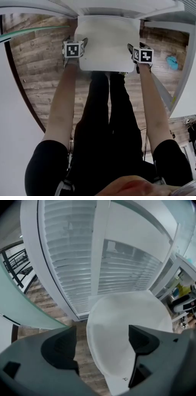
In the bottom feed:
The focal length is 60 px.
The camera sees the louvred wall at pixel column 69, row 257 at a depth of 16.6 centimeters.
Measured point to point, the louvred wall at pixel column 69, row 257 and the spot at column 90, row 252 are 7.2 centimeters apart.
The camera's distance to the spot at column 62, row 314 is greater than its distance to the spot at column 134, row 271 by 37.6 centimeters.
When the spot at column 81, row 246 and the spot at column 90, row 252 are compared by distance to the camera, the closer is the spot at column 81, row 246.
